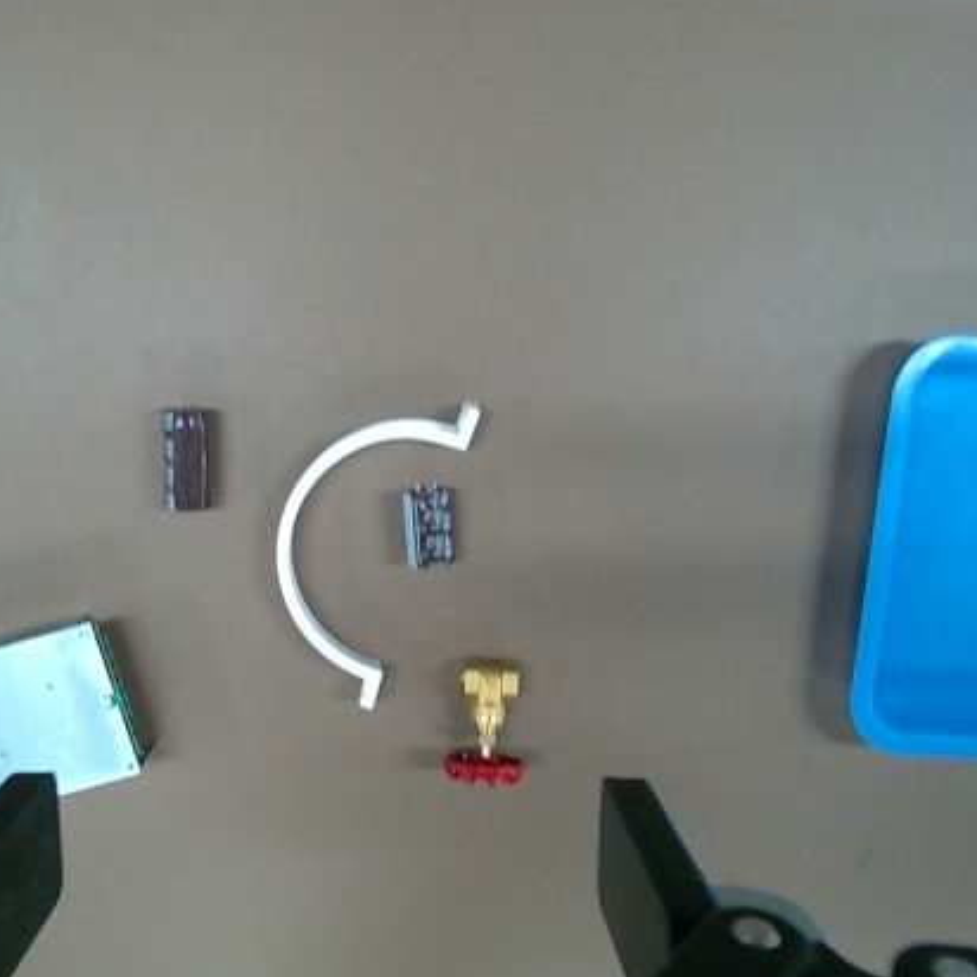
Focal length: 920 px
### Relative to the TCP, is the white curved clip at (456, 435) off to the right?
yep

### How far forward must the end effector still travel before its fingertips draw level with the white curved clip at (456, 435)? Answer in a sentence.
The axial distance from the jaws to the white curved clip at (456, 435) is 39.3 centimeters.

